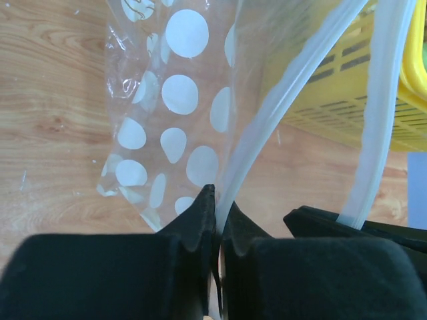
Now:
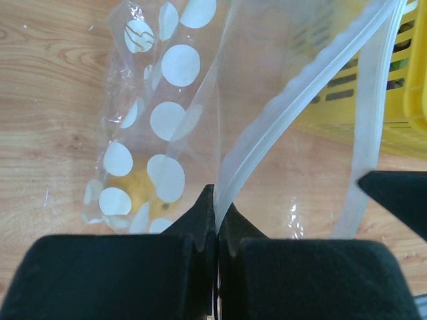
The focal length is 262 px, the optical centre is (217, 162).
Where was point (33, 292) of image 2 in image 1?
on the gripper
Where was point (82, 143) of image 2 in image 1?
[64, 125]
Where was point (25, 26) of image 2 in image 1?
[7, 4]
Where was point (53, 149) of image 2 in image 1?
[32, 130]
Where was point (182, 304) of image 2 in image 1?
on the gripper
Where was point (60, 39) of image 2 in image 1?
[44, 20]
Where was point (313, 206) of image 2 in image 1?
[297, 198]
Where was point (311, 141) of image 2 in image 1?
[292, 134]
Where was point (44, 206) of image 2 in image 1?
[20, 190]
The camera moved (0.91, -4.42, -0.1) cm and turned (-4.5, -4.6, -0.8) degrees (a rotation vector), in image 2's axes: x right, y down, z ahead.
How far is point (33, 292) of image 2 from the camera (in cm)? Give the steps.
Same point in image 1: it moves with the camera, so can't triangulate
Depth: about 3.0 cm
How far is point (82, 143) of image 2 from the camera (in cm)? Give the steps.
Same point in image 1: (64, 125)
Lens distortion: small
With the camera's turn undone = (64, 125) rotated by (4.5, 4.6, 0.8) degrees = (90, 104)
Shift in y = 104 - 143 = -39 px
Pixels from centre = 104 - 162 = -58 px
Depth = (focal length * move down - pixels from centre * move ahead) / shift = (262 * (-4.42) - (-58) * (-0.1)) / (-39) = (-1158.04 - 5.8) / (-39) = -1163.84 / (-39) = 29.8 cm
